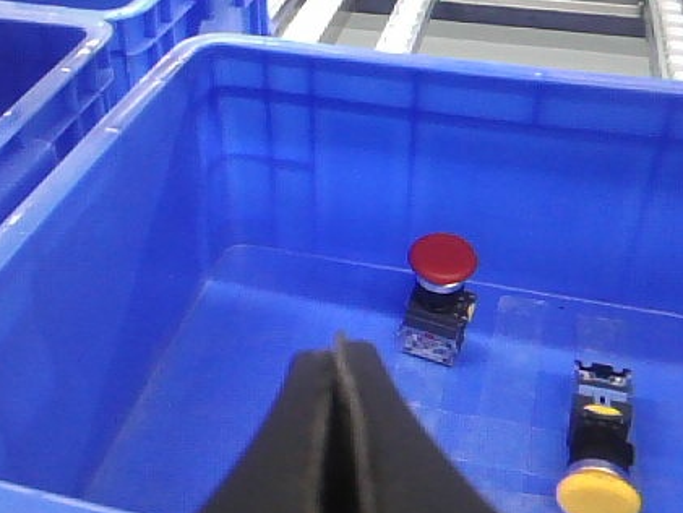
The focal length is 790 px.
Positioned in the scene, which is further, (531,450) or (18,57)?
(18,57)

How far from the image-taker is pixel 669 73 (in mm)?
740

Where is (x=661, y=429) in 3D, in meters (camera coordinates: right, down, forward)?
(0.168, 0.090, 0.433)

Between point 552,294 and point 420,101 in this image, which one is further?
point 552,294

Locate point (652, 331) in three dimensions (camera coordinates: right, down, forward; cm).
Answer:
(18.4, 4.4, 48.1)

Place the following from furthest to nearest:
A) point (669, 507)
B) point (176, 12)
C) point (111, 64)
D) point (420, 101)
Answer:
point (176, 12)
point (111, 64)
point (420, 101)
point (669, 507)

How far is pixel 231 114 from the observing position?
47.8 cm

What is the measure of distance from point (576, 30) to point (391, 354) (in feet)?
1.981

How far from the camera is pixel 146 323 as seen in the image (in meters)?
0.439

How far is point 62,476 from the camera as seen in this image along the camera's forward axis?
0.375 meters

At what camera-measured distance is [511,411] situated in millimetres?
444

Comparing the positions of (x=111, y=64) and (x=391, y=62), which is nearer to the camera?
(x=391, y=62)

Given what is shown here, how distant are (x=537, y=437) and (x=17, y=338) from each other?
0.266m

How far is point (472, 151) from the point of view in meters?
0.453

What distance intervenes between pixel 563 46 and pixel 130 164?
2.137ft

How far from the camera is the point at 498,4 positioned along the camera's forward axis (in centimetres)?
93.5

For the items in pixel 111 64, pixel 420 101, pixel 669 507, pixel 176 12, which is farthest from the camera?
pixel 176 12

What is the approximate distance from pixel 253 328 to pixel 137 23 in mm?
208

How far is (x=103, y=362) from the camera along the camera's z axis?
396 millimetres

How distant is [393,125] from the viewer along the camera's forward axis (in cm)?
45.5

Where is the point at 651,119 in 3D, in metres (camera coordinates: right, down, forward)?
(0.162, -0.072, 0.414)

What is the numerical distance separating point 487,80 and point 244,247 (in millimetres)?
207

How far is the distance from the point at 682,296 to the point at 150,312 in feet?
1.018
